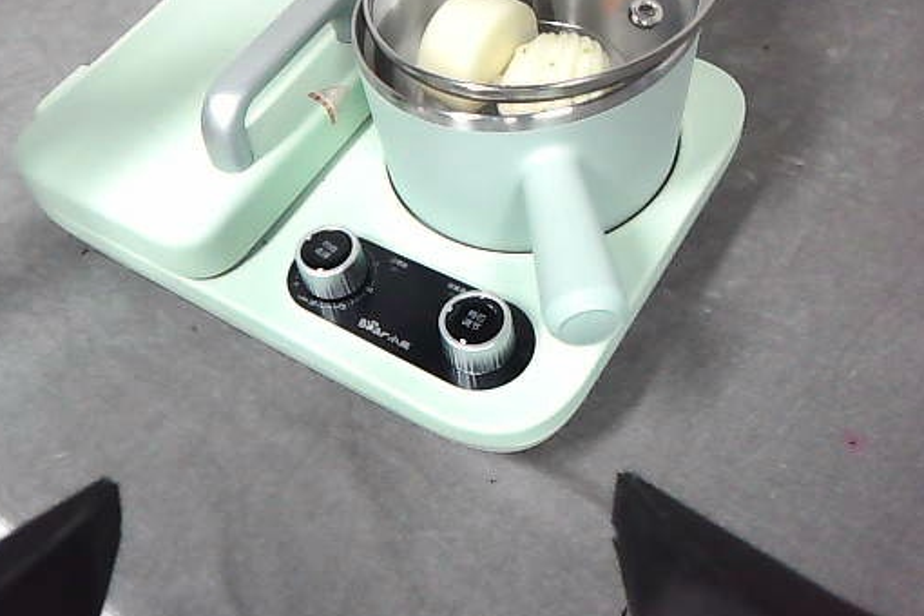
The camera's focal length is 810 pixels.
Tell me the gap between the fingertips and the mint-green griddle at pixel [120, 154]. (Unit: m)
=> 0.366
